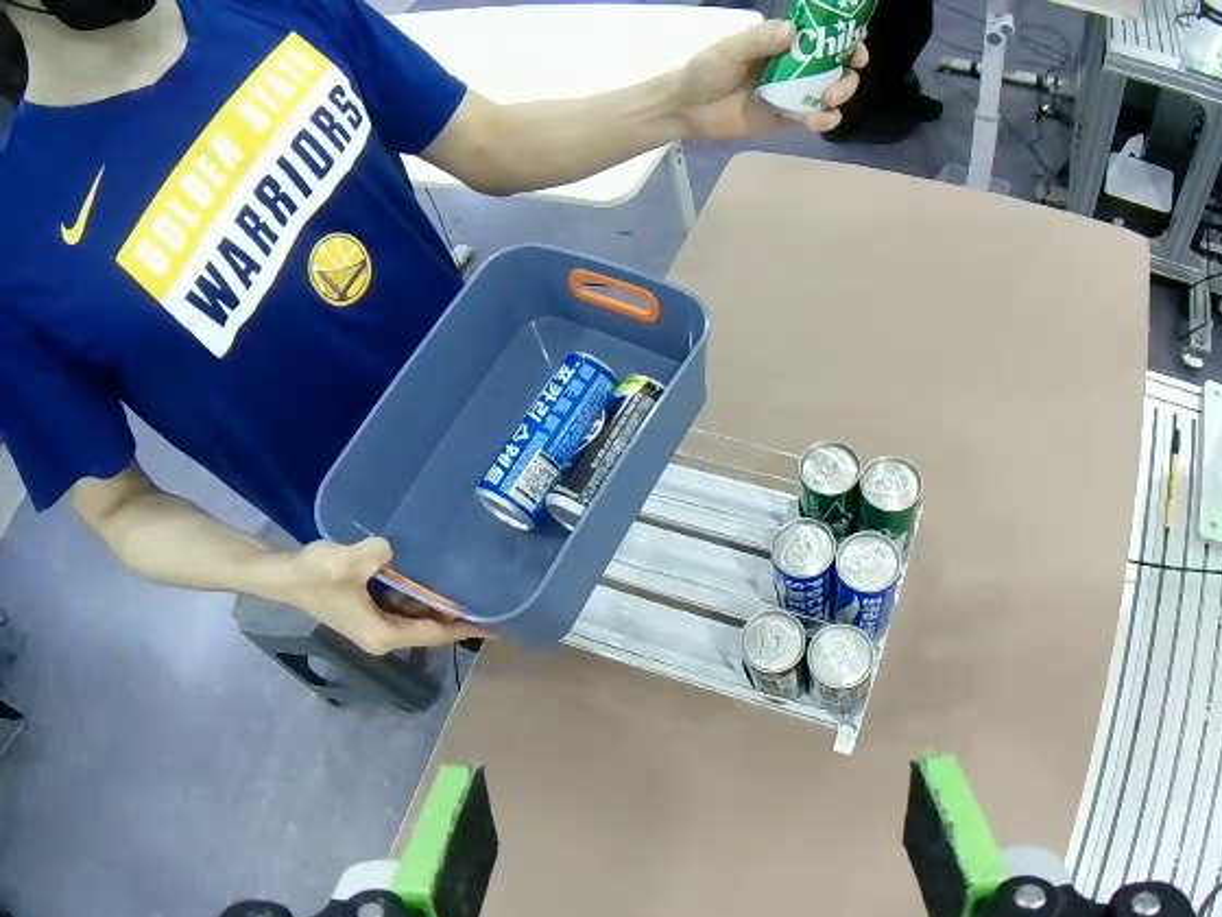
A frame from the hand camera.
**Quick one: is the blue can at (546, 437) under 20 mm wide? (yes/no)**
No.

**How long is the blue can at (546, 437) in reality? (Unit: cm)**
13.5 cm.

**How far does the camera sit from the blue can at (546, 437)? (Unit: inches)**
21.6 in.

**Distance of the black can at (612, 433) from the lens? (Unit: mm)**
565 mm.

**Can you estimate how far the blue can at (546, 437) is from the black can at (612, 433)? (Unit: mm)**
48 mm.

